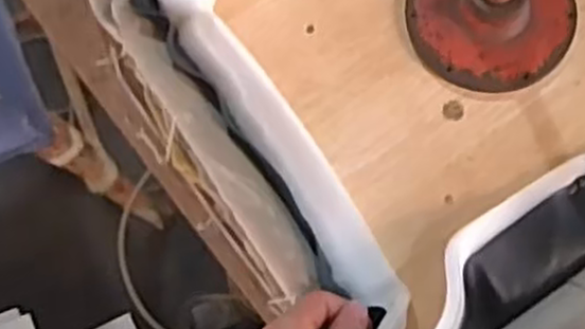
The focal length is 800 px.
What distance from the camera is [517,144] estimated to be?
63.8 cm

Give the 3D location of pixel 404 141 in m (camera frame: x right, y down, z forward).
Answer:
(0.092, -0.019, 0.656)

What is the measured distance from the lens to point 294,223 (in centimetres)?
62.7

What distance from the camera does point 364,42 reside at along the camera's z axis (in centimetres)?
68.3

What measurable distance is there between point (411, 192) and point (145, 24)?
0.261 metres

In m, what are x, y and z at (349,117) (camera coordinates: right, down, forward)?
(0.048, -0.039, 0.666)

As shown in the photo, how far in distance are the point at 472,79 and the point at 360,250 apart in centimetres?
16.7

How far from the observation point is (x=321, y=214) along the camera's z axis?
0.628 meters

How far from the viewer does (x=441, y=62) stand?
65.7 centimetres

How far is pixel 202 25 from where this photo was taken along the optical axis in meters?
0.672

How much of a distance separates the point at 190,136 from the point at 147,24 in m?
0.106

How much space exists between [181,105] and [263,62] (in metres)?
0.075

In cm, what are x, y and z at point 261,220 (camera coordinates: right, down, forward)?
(-2.2, 4.2, 63.7)

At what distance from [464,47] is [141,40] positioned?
26.6 cm

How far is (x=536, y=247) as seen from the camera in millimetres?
612

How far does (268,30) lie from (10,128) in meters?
0.626

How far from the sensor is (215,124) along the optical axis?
0.659 meters

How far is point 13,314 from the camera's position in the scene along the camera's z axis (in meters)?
1.117
